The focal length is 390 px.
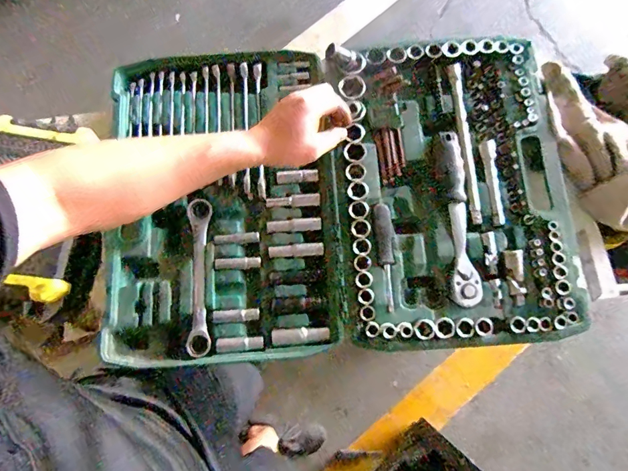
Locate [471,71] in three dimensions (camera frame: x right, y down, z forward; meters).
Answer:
(0.238, -0.248, 0.594)

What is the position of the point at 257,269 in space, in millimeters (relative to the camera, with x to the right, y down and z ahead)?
(-80, 49, 558)

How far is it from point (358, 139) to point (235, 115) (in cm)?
19.2

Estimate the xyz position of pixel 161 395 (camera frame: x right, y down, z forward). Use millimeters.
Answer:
(-199, 208, 514)

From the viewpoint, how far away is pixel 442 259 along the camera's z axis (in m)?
0.543

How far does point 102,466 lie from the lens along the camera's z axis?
285 mm

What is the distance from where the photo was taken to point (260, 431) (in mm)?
1177

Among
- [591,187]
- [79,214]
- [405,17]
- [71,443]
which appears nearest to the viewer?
[71,443]

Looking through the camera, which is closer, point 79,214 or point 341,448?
point 79,214

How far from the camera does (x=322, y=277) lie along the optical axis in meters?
0.549

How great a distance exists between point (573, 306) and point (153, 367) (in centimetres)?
55.8

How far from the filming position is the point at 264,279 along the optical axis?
1.826ft

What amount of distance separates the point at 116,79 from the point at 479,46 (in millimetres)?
558

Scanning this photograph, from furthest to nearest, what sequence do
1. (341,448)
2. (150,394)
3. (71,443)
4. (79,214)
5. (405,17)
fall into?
(405,17) > (341,448) > (150,394) > (79,214) > (71,443)

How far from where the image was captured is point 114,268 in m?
0.549

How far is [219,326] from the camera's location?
0.540m

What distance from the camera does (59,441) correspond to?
25.5cm

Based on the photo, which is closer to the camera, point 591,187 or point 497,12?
point 591,187

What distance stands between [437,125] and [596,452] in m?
1.346

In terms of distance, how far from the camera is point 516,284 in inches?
21.06

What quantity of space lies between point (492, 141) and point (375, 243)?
0.756 feet

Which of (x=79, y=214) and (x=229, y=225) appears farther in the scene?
(x=229, y=225)

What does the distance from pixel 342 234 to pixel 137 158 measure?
0.276 m
